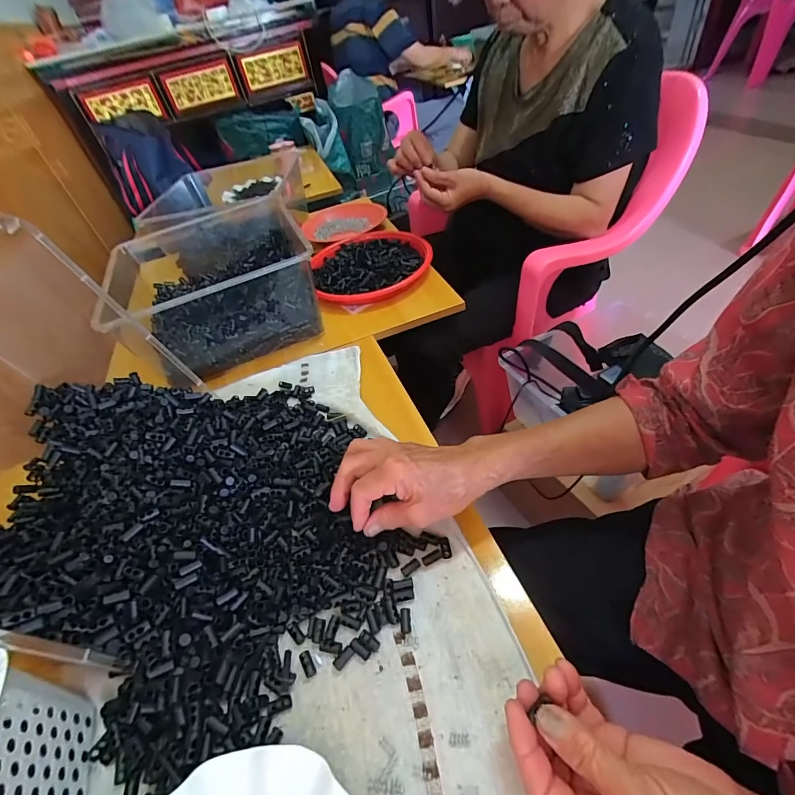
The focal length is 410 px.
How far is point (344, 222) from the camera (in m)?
0.947
